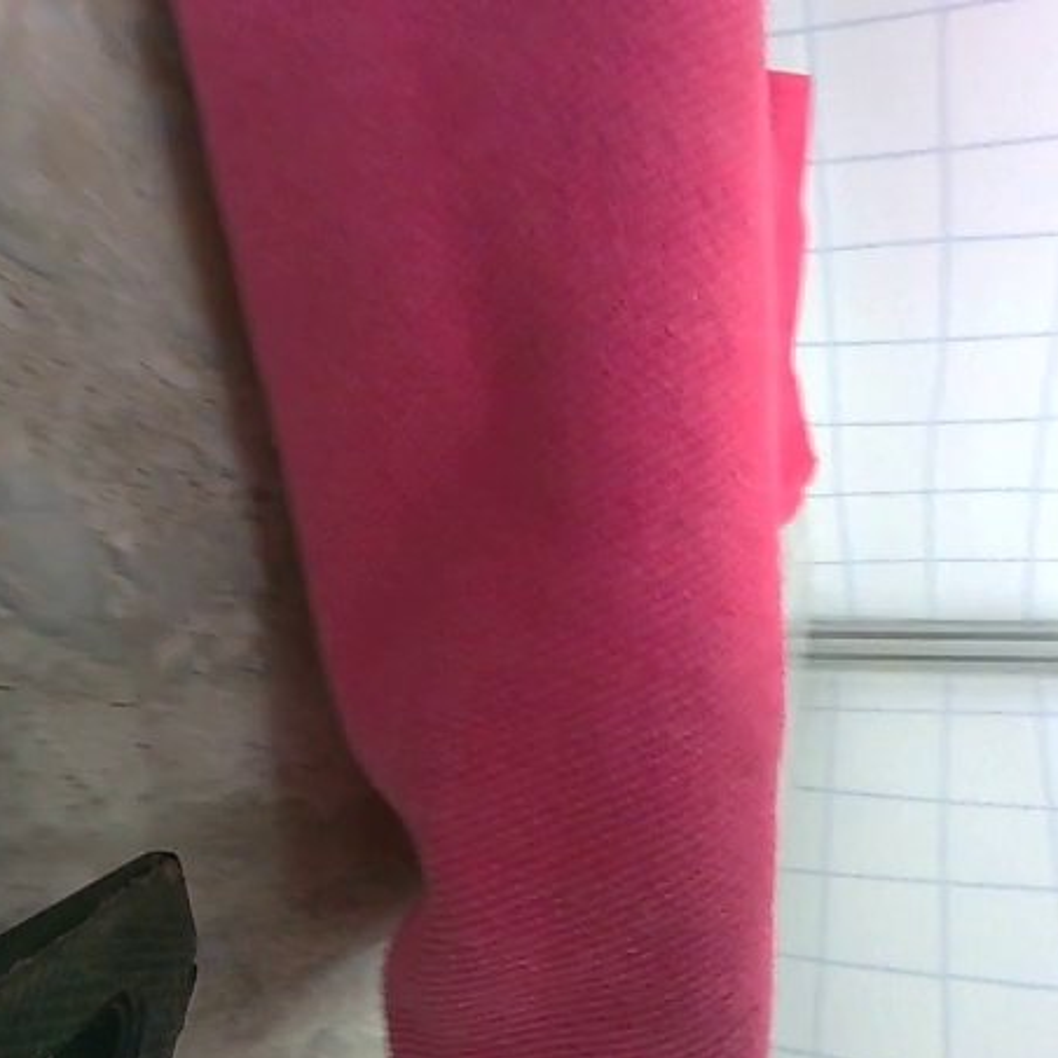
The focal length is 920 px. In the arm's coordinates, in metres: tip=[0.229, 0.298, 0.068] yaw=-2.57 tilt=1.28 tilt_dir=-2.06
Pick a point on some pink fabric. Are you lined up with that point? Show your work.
Pink fabric: pixel (511, 216)
Going straight down, the gripper lands at: (146, 847)
Offset right in the picture ≈ 0.005 m
Offset up in the picture ≈ 0.076 m
Picture right, in the arm's axes = (cos(yaw), sin(yaw)) = (cos(-2.57), sin(-2.57)) = (-0.841, -0.541)
Picture up, in the arm's axes = (-sin(yaw), cos(yaw)) = (0.541, -0.841)
Move = offset right * picture right + offset up * picture up = 0.005 * (-0.841, -0.541) + 0.076 * (0.541, -0.841) = (0.037, -0.067) m
Goal = tip + move = (0.229, 0.298) + (0.037, -0.067) = (0.266, 0.231) m
Length of the move = sqrt(0.037^2 + (-0.067)^2) = 0.077 m
Lined up (within 0.02 m)? 0.077 >= 0.02, so no
